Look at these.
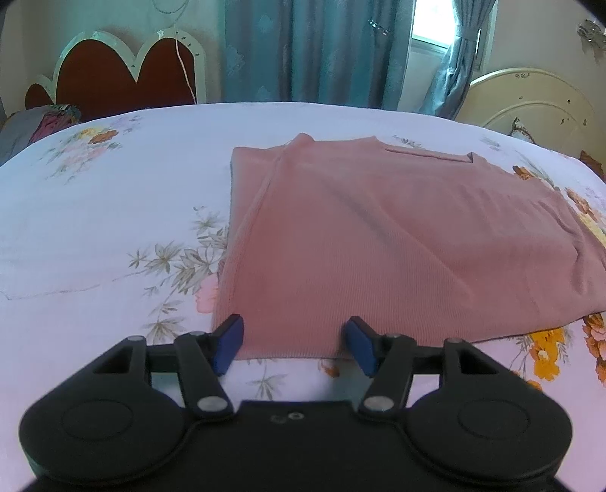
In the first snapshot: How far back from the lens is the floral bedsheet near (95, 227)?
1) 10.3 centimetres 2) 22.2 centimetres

2)

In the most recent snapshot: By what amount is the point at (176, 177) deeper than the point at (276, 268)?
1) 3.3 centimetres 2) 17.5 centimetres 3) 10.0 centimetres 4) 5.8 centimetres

3)

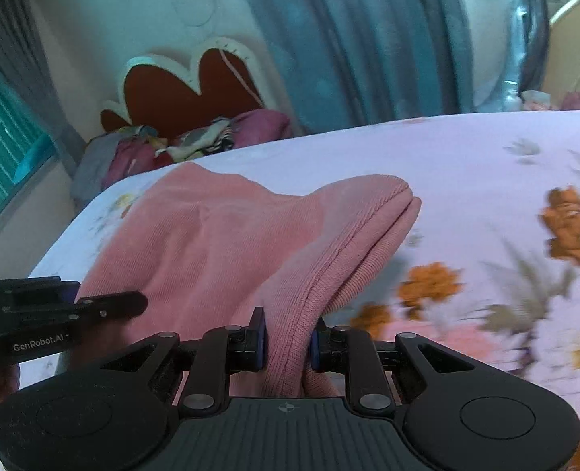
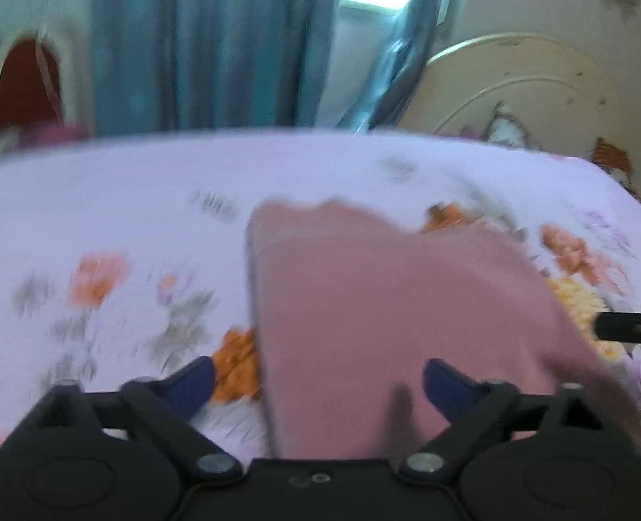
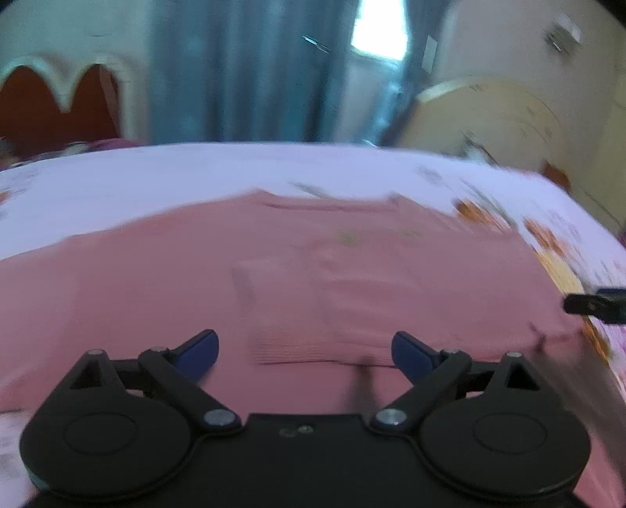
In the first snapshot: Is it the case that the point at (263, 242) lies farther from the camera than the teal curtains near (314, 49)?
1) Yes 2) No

2)

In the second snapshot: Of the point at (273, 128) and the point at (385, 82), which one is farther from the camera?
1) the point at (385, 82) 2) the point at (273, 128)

2)

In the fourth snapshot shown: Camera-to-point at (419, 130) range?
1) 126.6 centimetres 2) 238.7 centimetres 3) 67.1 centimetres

1)

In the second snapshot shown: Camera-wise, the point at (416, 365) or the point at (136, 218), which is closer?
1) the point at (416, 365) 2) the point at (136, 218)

1)

